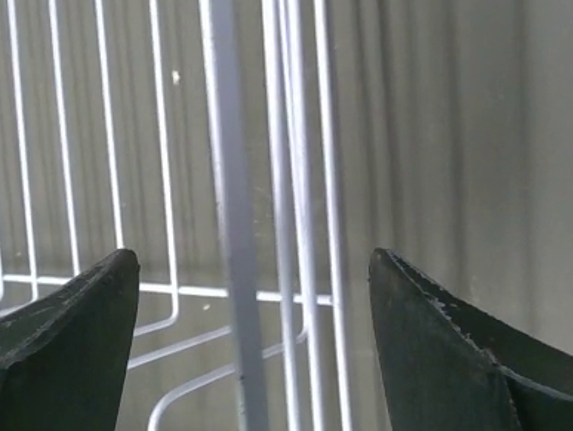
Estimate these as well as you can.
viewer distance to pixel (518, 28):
19.4 cm
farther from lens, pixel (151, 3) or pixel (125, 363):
Pixel (151, 3)
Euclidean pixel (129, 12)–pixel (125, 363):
18.8 cm
